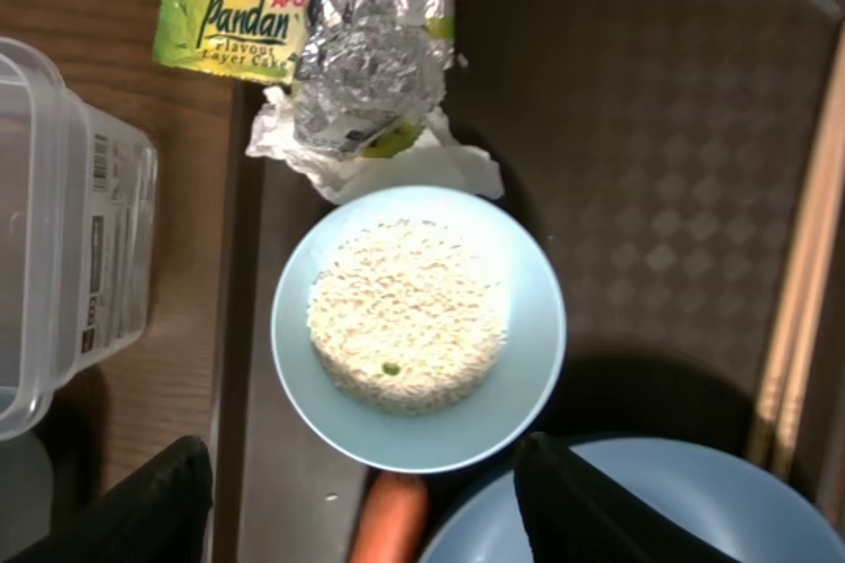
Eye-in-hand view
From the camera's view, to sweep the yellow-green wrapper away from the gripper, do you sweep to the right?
No.

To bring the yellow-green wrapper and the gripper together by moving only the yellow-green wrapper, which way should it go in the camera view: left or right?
Right.

